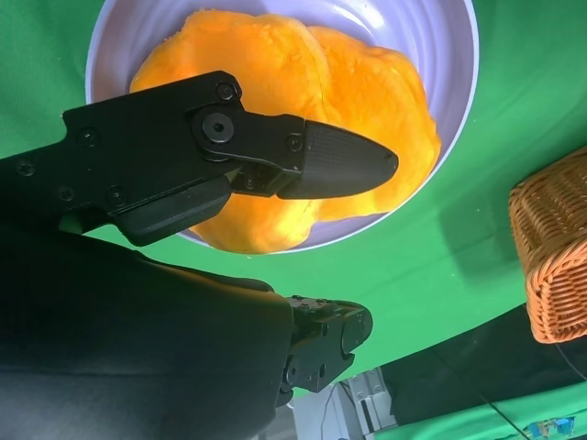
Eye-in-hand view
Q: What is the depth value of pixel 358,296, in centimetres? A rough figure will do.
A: 36 centimetres
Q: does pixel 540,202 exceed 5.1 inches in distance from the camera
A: yep
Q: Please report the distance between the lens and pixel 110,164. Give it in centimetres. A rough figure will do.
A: 7 centimetres
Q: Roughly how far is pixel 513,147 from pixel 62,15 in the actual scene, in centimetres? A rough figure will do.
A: 28 centimetres
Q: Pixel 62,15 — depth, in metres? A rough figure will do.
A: 0.15 metres
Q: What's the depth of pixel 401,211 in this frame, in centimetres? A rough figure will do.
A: 28 centimetres
